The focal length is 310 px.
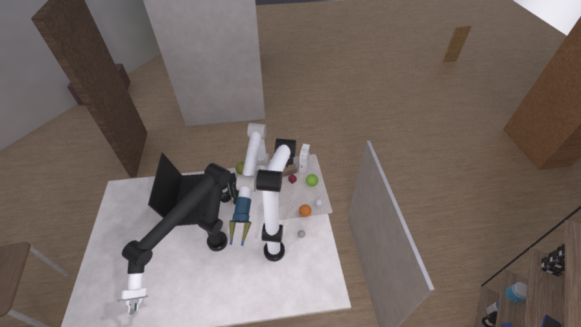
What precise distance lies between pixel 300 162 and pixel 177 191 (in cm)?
70.4

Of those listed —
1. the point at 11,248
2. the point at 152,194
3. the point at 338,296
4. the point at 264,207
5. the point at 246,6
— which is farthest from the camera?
the point at 246,6

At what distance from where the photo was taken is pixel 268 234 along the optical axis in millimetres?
1326

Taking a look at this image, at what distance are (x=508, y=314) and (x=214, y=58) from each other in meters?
2.794

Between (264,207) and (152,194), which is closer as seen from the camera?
(264,207)

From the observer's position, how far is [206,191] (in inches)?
49.42

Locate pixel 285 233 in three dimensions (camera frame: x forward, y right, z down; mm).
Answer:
(1570, -25, 357)

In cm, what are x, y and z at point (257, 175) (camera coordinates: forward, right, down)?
(110.3, -11.7, 4.3)

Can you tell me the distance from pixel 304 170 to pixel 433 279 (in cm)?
127.2

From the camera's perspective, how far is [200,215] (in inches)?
64.23

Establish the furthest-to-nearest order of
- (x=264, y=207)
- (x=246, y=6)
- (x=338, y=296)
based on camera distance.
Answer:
(x=246, y=6), (x=338, y=296), (x=264, y=207)

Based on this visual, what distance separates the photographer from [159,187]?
1.558 metres

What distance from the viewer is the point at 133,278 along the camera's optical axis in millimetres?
1153

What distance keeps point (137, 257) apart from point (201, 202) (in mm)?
558

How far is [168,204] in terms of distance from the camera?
1597 mm

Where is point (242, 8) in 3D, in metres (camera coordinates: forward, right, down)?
(2.460, -0.385, -1.231)

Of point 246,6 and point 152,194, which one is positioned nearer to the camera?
point 152,194

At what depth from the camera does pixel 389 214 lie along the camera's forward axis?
63.98 inches

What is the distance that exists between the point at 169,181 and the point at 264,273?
27.96 inches

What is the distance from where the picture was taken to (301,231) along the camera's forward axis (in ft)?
5.027

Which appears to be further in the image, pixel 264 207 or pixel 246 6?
pixel 246 6

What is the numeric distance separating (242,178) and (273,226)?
25.3 centimetres

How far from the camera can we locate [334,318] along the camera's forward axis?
2.017m
